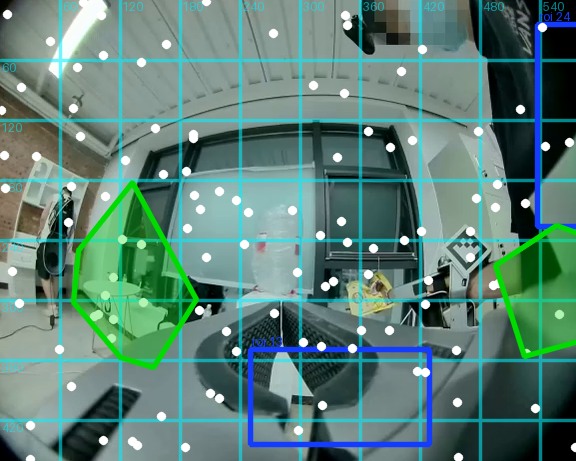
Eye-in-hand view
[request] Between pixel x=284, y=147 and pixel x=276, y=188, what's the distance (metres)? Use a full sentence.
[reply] The distance from pixel x=284, y=147 to pixel x=276, y=188 is 0.66 m.
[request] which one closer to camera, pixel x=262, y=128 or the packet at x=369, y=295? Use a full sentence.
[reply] Of pixel x=262, y=128 and the packet at x=369, y=295, the camera is closer to the packet at x=369, y=295.
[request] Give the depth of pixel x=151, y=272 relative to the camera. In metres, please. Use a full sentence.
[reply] The image puts pixel x=151, y=272 at a depth of 1.57 m.
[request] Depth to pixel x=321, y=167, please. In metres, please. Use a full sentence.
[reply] Pixel x=321, y=167 is at a depth of 1.47 m.
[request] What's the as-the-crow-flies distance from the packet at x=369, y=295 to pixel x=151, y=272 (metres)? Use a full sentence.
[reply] Measured point to point, the packet at x=369, y=295 and pixel x=151, y=272 are 2.44 m apart.
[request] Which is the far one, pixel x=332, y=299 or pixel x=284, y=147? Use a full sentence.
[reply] From the camera's viewpoint, the farther of pixel x=332, y=299 and pixel x=284, y=147 is pixel x=284, y=147.
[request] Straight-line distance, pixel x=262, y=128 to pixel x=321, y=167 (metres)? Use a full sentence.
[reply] Measured point to point, pixel x=262, y=128 and pixel x=321, y=167 are 1.05 m apart.
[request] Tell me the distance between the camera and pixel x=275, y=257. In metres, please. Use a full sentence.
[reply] In camera coordinates, pixel x=275, y=257 has a depth of 0.76 m.
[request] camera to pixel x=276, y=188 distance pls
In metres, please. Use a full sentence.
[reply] Pixel x=276, y=188 is at a depth of 1.59 m.
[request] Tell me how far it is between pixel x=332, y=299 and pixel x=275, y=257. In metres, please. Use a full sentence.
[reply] A string stretched from pixel x=332, y=299 to pixel x=275, y=257 would measure 0.98 m.
